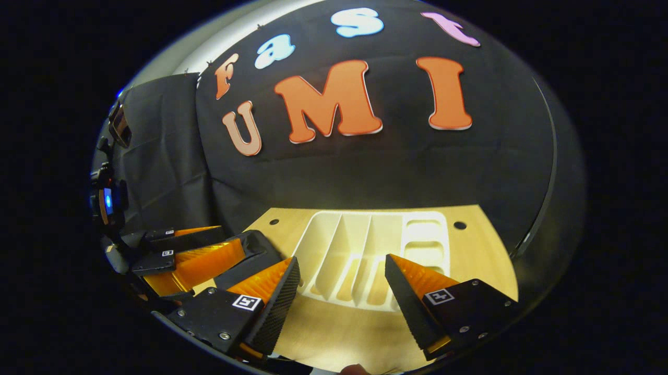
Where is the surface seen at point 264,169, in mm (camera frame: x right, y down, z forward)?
(-352, -128, 771)

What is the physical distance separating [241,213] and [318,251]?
82.4 centimetres

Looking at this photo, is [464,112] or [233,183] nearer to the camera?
[464,112]

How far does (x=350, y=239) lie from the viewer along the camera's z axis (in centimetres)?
47.8

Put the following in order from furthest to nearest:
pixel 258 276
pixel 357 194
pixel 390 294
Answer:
pixel 357 194 > pixel 390 294 > pixel 258 276

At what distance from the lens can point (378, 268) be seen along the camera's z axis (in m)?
0.42

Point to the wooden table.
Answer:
(486, 250)

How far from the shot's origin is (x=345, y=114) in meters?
0.48

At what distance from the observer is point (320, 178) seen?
701 millimetres

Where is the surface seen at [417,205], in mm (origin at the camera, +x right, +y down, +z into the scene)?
(342, 65, 636)

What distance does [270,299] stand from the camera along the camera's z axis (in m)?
0.08

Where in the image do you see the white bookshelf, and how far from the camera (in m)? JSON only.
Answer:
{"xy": [334, 234], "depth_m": 0.399}

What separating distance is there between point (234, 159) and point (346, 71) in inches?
30.19

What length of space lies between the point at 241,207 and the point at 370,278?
965 mm

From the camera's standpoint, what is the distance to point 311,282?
410mm

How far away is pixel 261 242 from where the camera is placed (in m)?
0.55

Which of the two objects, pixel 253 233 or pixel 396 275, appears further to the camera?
pixel 253 233

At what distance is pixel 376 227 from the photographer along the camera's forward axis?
0.42 metres

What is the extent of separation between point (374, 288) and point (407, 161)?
459 mm
